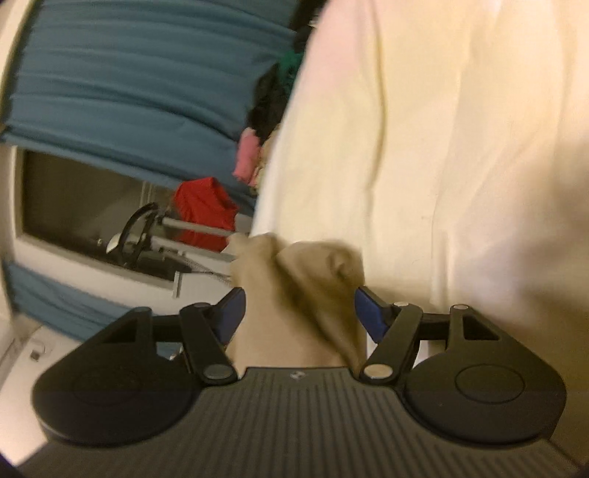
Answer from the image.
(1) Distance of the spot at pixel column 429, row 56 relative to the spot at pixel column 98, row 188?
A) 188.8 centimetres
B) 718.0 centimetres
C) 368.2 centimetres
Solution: A
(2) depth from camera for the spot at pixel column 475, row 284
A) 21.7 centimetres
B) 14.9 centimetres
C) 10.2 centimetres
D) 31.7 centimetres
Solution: C
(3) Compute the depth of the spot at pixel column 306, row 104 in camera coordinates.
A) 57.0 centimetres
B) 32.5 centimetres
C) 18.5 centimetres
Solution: B
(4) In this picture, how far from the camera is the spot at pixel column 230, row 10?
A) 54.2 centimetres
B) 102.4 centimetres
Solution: B
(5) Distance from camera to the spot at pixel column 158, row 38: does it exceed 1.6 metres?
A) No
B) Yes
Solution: A
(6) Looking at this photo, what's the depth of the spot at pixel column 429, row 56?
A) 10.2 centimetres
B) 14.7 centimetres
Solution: B
